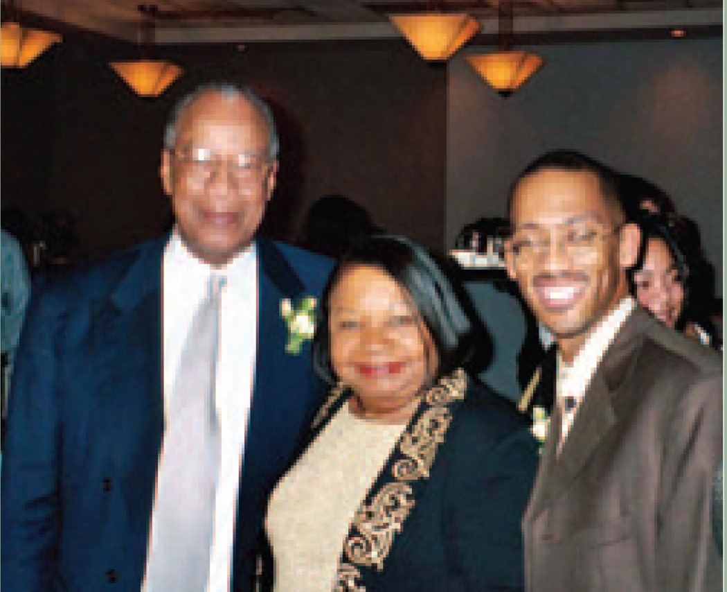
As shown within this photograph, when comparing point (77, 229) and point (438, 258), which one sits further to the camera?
point (77, 229)

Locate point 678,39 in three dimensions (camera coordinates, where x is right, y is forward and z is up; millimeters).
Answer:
(2865, 10289, 2335)

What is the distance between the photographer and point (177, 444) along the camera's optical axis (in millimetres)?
1852

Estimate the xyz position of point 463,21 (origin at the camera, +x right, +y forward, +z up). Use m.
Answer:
(0.64, 7.27, 1.76)

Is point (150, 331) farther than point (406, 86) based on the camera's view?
No

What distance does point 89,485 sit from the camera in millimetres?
1844

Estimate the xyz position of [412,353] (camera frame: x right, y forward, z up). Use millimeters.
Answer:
(70, 1626, -82)

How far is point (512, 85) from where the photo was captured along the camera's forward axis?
852 cm

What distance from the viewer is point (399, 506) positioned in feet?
5.07

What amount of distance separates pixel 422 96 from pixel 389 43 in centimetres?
64

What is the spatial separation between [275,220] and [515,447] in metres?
1.40

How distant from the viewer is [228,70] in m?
11.6

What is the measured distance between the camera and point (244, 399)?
1922 millimetres

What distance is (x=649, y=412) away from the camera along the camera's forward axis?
134cm

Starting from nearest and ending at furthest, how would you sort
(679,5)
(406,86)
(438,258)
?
(438,258) < (679,5) < (406,86)

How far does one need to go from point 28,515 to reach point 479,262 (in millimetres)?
3147

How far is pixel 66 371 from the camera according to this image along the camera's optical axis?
185cm

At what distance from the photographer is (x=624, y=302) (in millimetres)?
1526

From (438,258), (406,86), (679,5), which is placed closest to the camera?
(438,258)

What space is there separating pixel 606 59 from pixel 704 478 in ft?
32.0

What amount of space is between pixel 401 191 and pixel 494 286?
7383 mm

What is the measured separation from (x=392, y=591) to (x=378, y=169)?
9869 millimetres

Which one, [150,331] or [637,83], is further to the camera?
[637,83]
